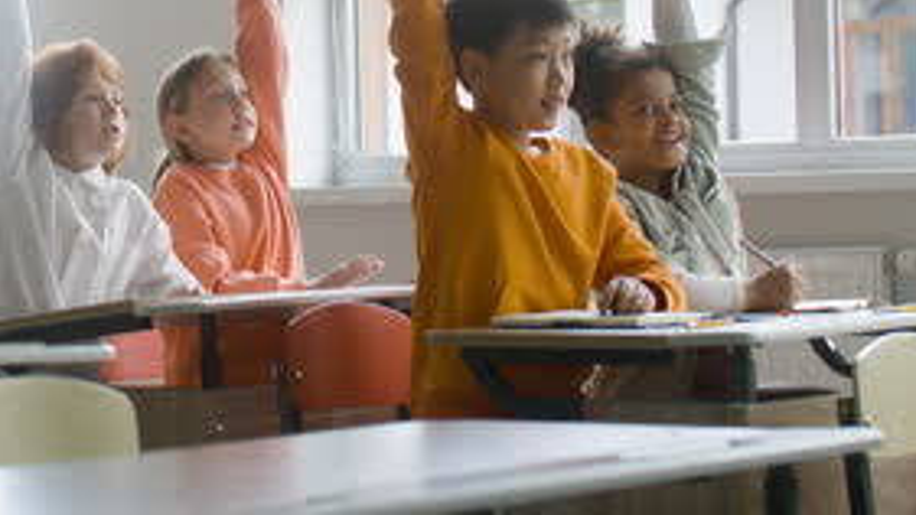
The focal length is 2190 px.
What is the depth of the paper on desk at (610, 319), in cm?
296.9
